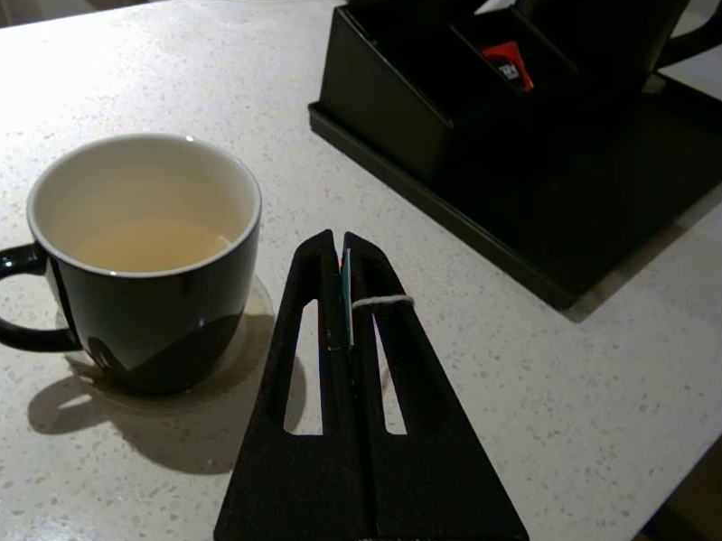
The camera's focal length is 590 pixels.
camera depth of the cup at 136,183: 10.5 inches.
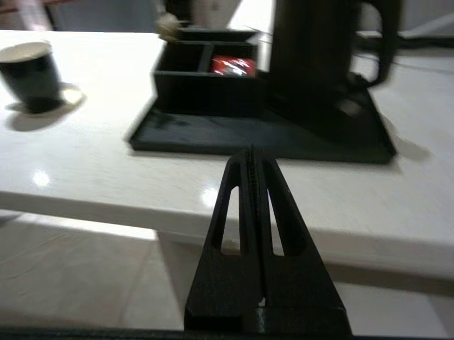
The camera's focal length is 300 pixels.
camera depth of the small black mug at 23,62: 17.5 inches.
